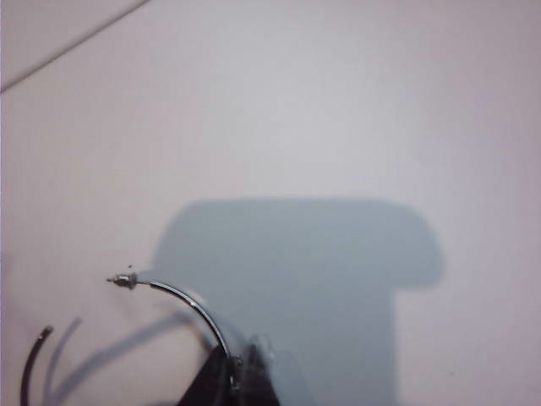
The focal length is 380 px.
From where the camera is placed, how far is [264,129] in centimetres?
12.3

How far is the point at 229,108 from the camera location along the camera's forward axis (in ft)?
0.412

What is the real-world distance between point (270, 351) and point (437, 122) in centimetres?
8.5

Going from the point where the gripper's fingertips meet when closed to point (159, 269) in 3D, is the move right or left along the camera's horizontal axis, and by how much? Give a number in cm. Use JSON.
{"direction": "left", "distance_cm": 2.5}

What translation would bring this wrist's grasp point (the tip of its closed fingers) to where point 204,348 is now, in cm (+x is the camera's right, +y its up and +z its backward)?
(-1.0, -0.2, -0.9)

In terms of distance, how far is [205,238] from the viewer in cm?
11.4

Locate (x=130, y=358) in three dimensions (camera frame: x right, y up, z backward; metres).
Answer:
(-0.040, -0.043, -0.106)

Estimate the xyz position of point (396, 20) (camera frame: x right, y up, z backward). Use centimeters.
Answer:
(4.1, 6.2, -13.2)

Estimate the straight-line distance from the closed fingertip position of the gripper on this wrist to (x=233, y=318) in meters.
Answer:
0.013

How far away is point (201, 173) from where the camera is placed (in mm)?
120

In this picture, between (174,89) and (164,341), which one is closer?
(164,341)

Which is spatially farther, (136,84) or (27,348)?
(136,84)

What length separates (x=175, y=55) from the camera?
0.132 m

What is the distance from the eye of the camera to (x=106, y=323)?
109 mm

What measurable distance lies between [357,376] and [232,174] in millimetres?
67

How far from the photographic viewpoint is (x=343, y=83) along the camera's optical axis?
0.414 feet

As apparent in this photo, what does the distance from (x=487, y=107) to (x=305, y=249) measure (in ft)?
0.240

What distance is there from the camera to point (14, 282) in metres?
0.113

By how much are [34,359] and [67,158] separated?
60mm

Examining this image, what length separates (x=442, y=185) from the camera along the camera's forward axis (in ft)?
0.379

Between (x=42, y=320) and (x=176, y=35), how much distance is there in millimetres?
100

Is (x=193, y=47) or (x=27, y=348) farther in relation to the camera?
(x=193, y=47)

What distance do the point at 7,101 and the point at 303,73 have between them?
100 mm

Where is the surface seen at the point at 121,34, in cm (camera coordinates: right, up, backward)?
(-5.4, 5.9, -13.5)
